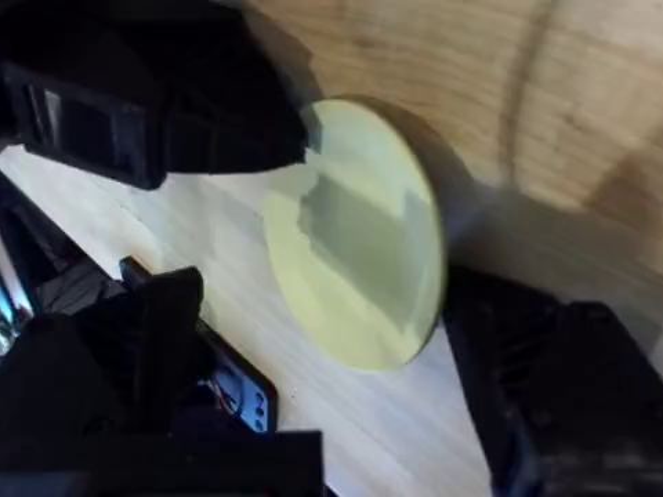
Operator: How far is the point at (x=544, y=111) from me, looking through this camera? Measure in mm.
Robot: Estimated at 153 millimeters.
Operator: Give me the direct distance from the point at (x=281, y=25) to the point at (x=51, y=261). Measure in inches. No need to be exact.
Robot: 113 inches or so.
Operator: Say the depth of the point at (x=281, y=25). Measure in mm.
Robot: Roughly 207 millimeters from the viewpoint.
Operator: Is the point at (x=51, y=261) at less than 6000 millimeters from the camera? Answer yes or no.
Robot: Yes
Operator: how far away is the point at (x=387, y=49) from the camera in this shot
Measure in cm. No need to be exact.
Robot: The camera is 18 centimeters from the point at (x=387, y=49).
